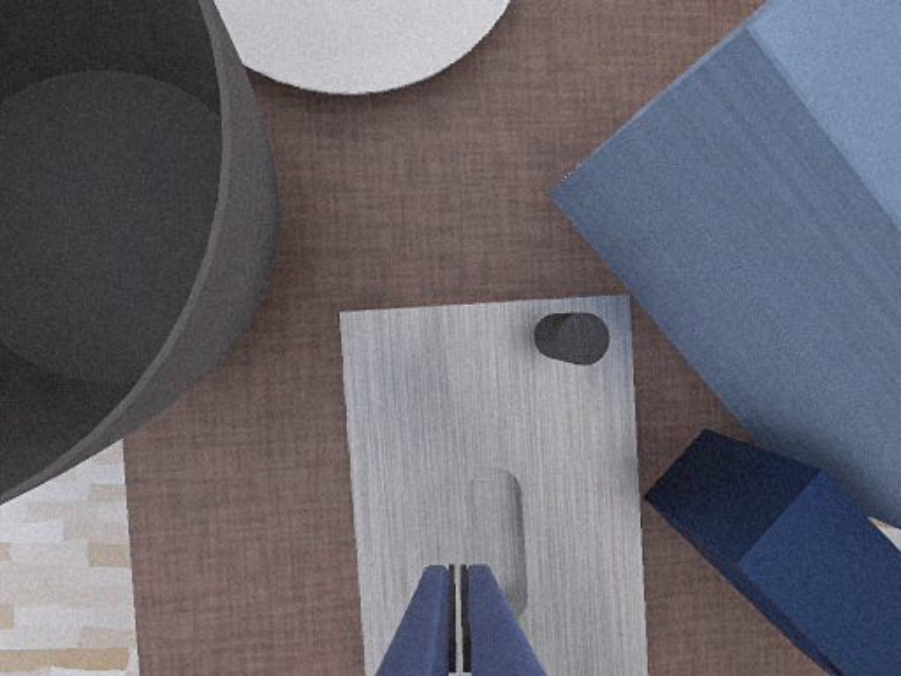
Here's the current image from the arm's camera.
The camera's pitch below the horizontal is 84 deg.
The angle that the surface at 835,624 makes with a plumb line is 90 deg.
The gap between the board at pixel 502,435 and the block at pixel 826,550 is 8 millimetres.
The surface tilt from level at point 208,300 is 89 deg.
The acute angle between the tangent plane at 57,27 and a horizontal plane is 77 deg.
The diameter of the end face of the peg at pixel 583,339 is 19 millimetres.
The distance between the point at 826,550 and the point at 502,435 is 118 millimetres.
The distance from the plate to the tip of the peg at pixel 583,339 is 32 millimetres.
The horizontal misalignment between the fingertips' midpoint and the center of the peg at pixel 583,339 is 74 millimetres.
